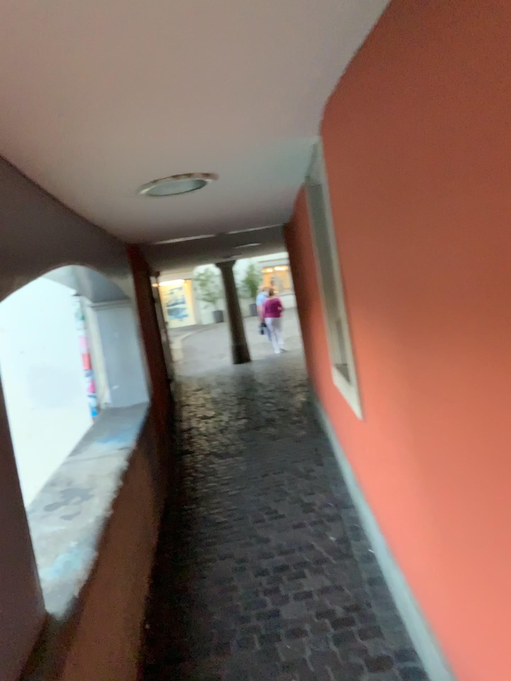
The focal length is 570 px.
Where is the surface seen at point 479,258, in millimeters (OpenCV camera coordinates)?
(411, -137, 1047)

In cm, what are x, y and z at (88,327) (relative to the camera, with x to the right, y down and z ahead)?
(-129, -5, 445)

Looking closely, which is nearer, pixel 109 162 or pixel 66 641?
pixel 66 641

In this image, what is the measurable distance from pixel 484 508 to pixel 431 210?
64 centimetres

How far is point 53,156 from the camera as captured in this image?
6.34ft

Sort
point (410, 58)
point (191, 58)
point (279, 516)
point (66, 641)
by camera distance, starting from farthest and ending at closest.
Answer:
point (279, 516) → point (66, 641) → point (191, 58) → point (410, 58)

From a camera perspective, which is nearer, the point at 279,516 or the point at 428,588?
the point at 428,588

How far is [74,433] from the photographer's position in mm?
3547

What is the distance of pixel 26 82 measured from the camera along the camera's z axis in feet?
4.36

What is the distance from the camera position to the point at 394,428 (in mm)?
1787

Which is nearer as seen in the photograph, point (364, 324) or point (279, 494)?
point (364, 324)

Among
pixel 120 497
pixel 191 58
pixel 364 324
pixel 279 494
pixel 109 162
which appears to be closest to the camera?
pixel 191 58

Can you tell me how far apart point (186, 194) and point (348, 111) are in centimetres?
167

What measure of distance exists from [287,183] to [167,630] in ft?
7.87

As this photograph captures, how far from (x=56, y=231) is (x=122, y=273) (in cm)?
180

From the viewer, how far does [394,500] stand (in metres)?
1.95

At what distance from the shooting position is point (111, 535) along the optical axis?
7.31ft

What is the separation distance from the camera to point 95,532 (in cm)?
215

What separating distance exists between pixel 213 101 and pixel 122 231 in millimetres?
2547

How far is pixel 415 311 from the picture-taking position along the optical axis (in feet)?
4.58

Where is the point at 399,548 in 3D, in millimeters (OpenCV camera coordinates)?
(516, 766, 2039)

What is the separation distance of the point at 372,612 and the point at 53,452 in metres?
1.79

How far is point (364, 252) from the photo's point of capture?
175 centimetres
